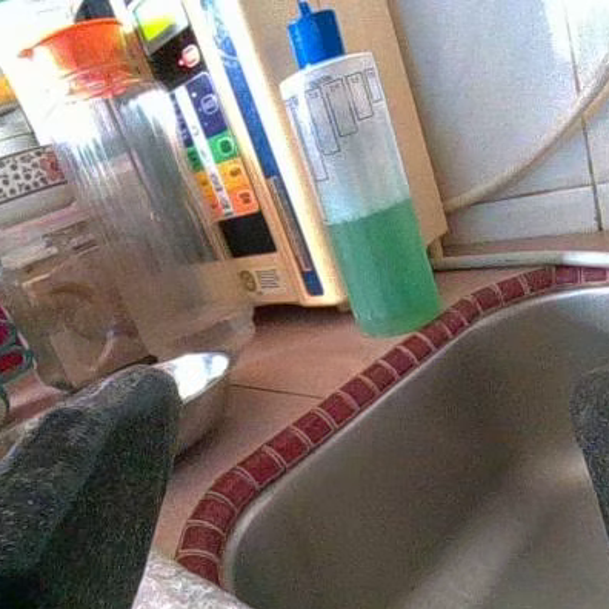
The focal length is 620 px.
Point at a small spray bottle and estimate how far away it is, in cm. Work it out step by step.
Location: (332, 99)
Endpoints: (314, 178), (398, 153)
Size in pixels = √((398 - 314)² + (178 - 153)²) = 88 px
Real size ≈ 5.3 cm
Depth = focal length · real size / size in pixels = 620 · 5.3 / 88 = 37.3 cm
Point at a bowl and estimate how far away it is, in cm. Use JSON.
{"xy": [8, 191], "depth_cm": 46.2}
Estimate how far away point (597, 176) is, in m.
0.452
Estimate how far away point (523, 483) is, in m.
0.431
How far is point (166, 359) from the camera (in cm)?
49.9
